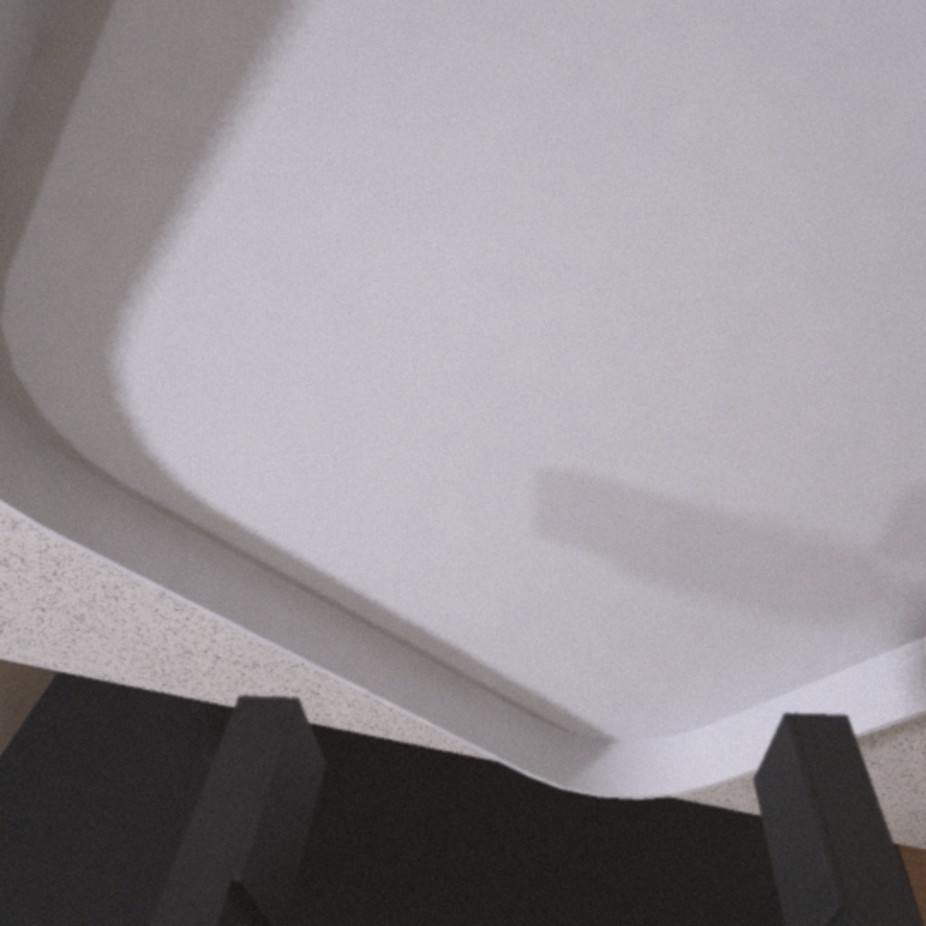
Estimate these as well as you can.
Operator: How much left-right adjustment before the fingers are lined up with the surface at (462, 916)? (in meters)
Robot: 0.038 m left, more or less.
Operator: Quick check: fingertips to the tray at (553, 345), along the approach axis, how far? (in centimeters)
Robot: It's 7.6 cm.
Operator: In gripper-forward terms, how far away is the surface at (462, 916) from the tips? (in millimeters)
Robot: Around 68 mm forward.
